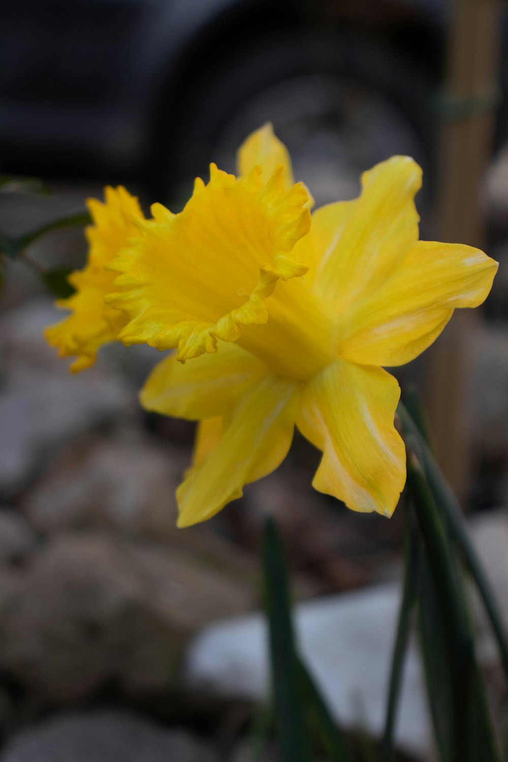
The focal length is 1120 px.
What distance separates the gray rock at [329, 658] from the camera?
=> approx. 19.3 inches
